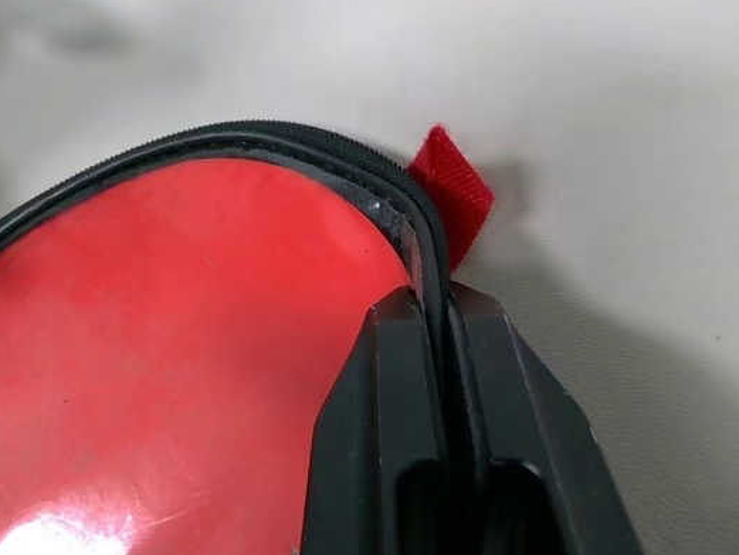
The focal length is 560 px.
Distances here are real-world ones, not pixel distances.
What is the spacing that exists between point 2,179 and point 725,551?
0.23 m

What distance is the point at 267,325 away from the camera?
0.11m

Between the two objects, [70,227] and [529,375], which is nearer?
[529,375]

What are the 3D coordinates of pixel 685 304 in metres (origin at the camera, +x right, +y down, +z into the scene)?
(0.056, 0.005, 0.099)

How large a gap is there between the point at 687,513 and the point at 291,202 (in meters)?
0.09

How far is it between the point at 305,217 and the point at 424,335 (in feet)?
0.18

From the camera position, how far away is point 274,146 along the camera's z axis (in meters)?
0.13

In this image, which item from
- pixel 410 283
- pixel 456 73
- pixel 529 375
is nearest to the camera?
pixel 529 375

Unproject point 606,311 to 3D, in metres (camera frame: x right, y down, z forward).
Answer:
(0.044, 0.006, 0.103)

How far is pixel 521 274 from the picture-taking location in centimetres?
11.1

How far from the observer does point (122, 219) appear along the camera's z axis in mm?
140

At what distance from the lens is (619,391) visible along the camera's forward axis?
9.6 cm

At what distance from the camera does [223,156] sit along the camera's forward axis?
0.443 feet

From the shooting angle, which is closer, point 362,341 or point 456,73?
point 362,341

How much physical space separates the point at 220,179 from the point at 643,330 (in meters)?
0.10

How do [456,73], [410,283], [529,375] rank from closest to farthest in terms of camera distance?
1. [529,375]
2. [410,283]
3. [456,73]

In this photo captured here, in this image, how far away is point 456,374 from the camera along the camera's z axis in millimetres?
72

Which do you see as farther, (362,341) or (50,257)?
(50,257)

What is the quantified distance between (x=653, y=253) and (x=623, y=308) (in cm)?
1.2

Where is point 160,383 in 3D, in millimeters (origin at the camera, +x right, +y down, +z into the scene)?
(-43, 22, 117)

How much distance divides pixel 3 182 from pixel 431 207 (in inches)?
6.87

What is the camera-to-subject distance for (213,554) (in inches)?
3.85

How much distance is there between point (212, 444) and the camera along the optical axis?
107mm
